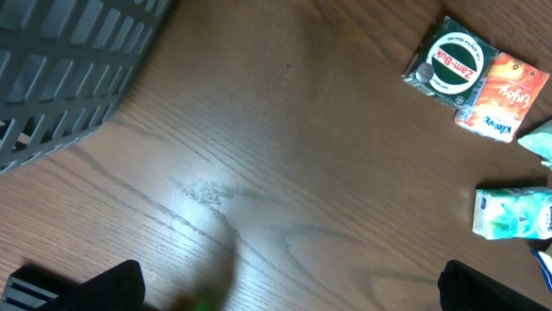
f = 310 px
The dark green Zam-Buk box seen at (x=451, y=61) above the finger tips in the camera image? Yes.
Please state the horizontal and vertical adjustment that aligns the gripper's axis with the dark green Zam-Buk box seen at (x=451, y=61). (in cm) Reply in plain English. The gripper is lined up with the dark green Zam-Buk box seen at (x=451, y=61) once it moves 15.3 cm to the right and 3.8 cm up.
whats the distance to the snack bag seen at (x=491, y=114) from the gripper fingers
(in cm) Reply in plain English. Measured from the fingertips, the snack bag seen at (x=491, y=114) is 29.3 cm away.
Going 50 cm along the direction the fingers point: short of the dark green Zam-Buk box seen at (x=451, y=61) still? no
